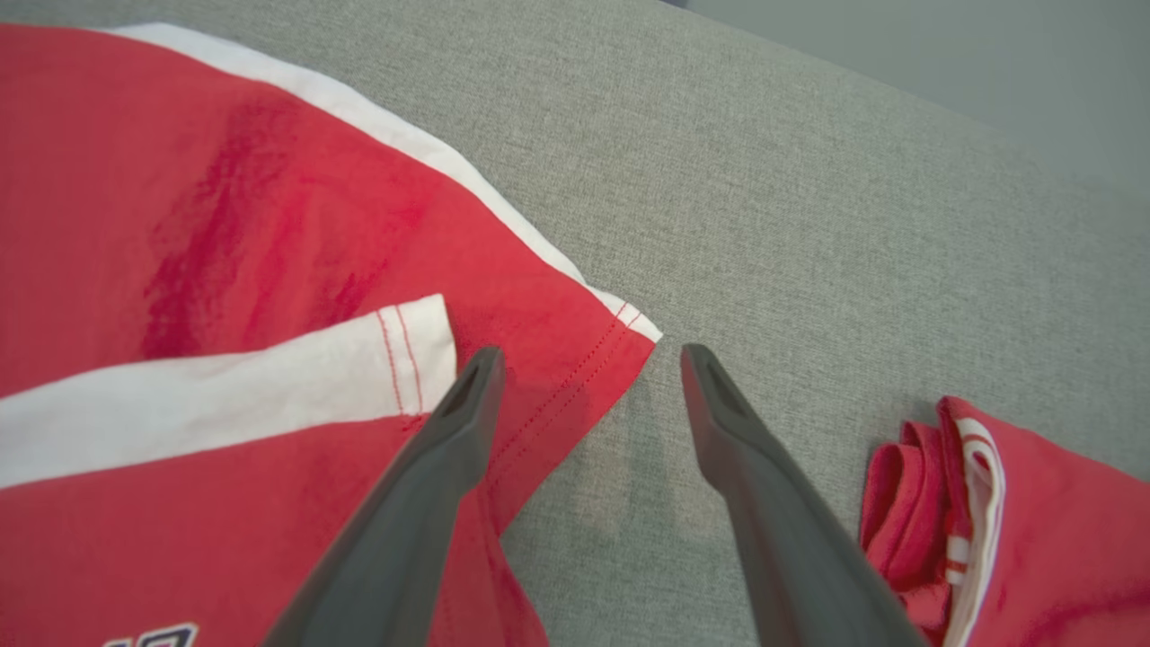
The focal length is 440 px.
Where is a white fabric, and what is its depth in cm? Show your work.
Location: (129, 414)
Opposite edges: (214, 355), (233, 444)
Size in the image = sqrt((233 - 214)**2 + (444 - 355)**2) = 91 px
Actual size ~ 2.3 cm
Depth = focal length * actual size / size in the image = 440 * 2.3 / 91 = 11.1 cm
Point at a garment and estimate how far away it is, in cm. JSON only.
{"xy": [1004, 528], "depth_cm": 14.7}
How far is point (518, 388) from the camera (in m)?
0.146
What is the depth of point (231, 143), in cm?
13.0
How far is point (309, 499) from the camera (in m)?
0.110
